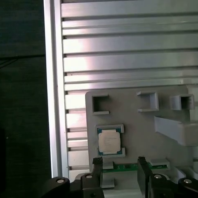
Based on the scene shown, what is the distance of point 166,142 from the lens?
1.090 feet

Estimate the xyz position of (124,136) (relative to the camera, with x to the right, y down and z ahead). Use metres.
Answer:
(0.052, 0.078, 0.337)

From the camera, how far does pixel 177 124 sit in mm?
210

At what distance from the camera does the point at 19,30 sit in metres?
1.261

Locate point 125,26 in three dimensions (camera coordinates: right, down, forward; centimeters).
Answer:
(5.8, -15.9, 35.4)

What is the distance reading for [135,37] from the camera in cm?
35.1

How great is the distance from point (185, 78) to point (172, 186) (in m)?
0.297

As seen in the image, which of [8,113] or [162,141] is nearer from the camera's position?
[162,141]

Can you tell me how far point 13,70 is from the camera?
4.081 ft

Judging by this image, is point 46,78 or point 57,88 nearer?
point 57,88

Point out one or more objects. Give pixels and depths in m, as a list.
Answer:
- floor (12, 103): 1.230 m

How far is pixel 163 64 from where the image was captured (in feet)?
1.133

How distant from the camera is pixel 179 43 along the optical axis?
34.5 cm

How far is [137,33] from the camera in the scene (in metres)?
0.352

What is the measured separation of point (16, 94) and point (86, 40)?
1054 millimetres

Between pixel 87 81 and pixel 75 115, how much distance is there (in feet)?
0.252

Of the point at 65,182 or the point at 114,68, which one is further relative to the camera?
the point at 114,68

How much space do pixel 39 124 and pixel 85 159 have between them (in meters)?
0.952
